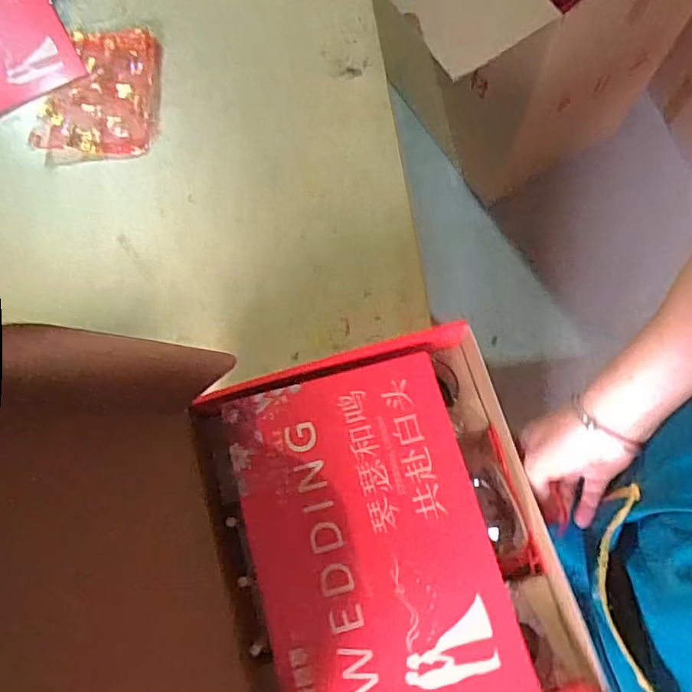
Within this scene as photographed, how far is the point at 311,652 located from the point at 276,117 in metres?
0.621

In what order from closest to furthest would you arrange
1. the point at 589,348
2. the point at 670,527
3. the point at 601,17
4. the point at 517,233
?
the point at 670,527, the point at 601,17, the point at 589,348, the point at 517,233

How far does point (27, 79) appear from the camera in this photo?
800 mm

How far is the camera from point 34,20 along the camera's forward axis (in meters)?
0.810

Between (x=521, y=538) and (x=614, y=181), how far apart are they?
55.02 inches

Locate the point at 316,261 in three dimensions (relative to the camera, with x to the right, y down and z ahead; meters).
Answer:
(-0.036, -0.103, 0.709)

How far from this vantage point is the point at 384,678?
1.537 feet

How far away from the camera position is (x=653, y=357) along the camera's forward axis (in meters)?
0.433

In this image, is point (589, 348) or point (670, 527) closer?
point (670, 527)

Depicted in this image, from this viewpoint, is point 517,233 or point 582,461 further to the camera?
point 517,233

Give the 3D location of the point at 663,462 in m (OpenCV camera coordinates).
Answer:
(0.233, 0.086, 0.428)

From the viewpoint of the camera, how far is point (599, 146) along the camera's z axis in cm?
153.8

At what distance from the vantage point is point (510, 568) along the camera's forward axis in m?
0.547

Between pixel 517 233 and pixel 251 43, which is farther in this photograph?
pixel 517 233

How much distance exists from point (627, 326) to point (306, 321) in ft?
3.503

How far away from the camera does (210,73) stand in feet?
2.597

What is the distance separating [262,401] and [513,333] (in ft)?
3.348

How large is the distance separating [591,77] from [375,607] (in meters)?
1.192

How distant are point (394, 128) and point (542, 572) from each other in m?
0.579

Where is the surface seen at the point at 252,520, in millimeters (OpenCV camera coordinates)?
(-82, 152, 508)

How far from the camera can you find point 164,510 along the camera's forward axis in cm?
50.3

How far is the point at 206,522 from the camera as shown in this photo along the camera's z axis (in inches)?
20.17

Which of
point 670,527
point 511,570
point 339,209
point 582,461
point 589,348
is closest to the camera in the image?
point 670,527
